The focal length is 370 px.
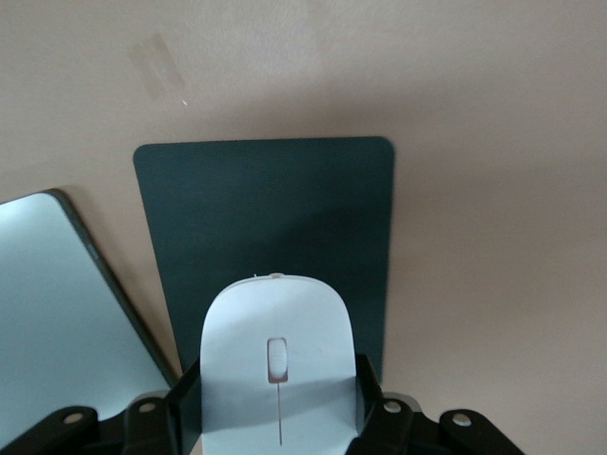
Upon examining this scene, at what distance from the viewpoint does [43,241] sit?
0.782ft

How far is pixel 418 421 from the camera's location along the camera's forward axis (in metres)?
0.111

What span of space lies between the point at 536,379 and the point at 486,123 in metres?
0.219

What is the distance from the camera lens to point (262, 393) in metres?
0.140

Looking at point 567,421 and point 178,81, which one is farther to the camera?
point 567,421

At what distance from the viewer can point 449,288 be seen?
262 millimetres

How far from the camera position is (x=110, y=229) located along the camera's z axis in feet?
0.814

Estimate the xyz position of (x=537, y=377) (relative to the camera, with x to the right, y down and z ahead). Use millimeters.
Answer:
(191, 122, 296)

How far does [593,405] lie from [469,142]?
26.4cm

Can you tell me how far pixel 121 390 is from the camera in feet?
0.929

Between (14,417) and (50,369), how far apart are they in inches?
2.57

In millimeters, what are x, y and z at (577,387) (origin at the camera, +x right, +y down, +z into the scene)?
(226, 132, 299)

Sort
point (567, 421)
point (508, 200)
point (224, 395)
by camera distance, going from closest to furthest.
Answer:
point (224, 395) < point (508, 200) < point (567, 421)

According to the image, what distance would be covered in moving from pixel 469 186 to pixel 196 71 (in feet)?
0.578

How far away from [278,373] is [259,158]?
13.1cm

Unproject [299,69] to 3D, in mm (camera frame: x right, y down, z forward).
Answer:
(-2, -88, 205)

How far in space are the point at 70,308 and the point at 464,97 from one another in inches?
11.41

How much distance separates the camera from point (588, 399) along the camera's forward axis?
30.3cm

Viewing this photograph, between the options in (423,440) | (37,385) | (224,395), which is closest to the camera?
(423,440)

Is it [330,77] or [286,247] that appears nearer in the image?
[330,77]

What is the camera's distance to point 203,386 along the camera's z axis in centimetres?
13.9

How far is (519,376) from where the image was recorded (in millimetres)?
296
